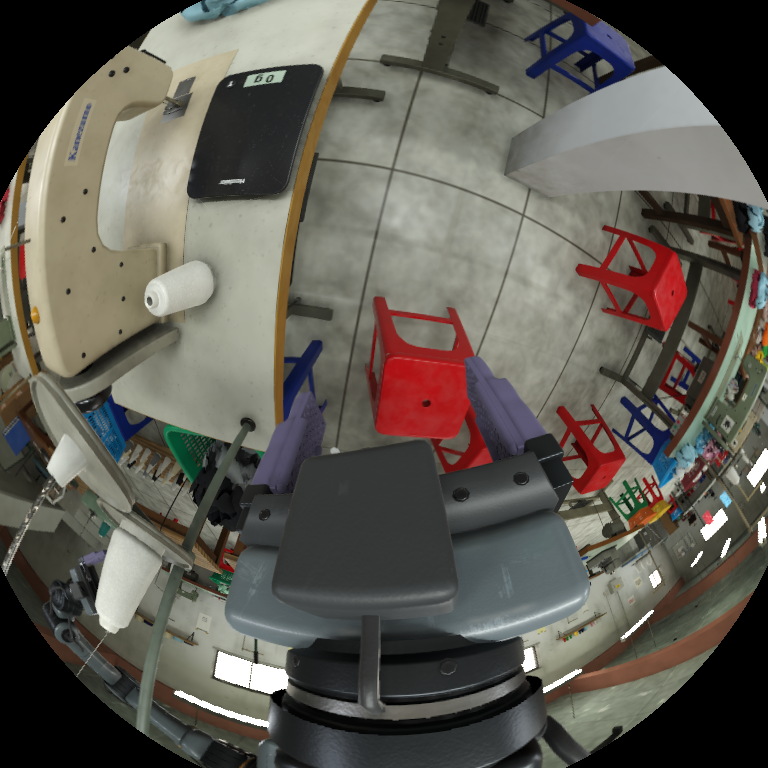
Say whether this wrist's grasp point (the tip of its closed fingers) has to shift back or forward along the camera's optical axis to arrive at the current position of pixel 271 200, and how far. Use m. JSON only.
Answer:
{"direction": "forward", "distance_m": 0.098}

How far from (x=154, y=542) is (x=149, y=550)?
0.037 feet

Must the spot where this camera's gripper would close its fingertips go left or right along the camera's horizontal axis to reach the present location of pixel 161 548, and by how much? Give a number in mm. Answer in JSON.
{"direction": "left", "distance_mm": 226}

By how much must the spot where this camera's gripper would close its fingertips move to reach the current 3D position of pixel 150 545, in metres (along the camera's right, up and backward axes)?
(-0.228, -0.149, 0.023)

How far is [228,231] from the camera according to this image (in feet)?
0.891

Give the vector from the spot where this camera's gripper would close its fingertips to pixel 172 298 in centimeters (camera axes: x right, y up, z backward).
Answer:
(-26.0, 10.9, -6.5)

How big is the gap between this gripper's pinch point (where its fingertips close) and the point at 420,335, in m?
1.036

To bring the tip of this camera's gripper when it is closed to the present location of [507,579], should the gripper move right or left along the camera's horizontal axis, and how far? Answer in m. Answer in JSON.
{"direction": "right", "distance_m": 0.022}

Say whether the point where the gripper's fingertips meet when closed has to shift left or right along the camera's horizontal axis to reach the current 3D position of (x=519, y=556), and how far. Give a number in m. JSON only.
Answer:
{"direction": "right", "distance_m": 0.026}

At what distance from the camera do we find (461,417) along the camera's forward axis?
2.523 ft

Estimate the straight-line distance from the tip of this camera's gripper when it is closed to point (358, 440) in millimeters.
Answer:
1374

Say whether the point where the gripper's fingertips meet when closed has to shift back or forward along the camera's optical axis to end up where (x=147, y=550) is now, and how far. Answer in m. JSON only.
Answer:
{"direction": "back", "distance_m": 0.030}

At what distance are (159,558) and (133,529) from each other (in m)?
0.039

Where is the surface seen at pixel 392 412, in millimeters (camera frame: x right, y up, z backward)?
(25, -84, -754)

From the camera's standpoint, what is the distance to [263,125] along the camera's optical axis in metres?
0.181

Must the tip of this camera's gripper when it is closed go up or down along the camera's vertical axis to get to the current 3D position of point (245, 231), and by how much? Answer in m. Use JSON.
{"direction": "up", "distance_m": 0.217}

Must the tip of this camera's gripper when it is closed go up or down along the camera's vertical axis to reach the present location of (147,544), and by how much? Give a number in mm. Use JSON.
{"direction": "down", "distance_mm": 147}

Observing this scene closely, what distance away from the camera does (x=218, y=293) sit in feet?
1.043

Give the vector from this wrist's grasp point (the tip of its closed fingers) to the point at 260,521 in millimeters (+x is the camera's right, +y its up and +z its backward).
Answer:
(-44, -38, 91)
